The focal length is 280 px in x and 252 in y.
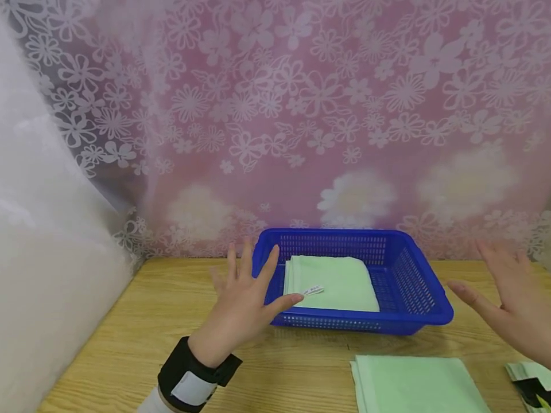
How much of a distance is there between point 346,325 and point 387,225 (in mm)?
288

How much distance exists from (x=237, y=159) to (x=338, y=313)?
0.379 m

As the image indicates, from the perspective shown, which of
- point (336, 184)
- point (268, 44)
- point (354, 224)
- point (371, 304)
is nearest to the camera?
point (268, 44)

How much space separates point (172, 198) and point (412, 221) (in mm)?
569

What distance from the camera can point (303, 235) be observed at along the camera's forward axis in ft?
2.292

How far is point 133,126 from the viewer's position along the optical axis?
0.534 m

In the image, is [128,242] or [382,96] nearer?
[382,96]

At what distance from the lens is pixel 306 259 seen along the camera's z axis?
664mm

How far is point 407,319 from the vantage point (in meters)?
0.466

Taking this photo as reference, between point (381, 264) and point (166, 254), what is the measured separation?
22.75 inches

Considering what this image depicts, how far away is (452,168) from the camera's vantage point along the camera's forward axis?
581mm

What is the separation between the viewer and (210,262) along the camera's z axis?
2.475ft

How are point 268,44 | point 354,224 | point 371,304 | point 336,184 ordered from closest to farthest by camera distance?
point 268,44 < point 371,304 < point 336,184 < point 354,224

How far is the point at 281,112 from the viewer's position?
0.515m

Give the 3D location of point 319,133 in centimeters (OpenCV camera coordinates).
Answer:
(8.5, -15.9, 54.9)

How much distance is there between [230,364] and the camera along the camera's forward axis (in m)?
0.361

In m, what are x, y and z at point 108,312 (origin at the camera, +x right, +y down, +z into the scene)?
(-0.378, 0.268, 0.605)

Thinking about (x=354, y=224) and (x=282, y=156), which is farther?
(x=354, y=224)

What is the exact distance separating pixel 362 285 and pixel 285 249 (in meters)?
0.200

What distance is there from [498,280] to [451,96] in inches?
13.67

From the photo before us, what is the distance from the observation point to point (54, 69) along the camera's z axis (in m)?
0.434

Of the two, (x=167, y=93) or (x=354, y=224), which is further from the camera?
(x=354, y=224)

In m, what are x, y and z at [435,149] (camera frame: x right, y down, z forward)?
(0.311, -0.124, 0.558)
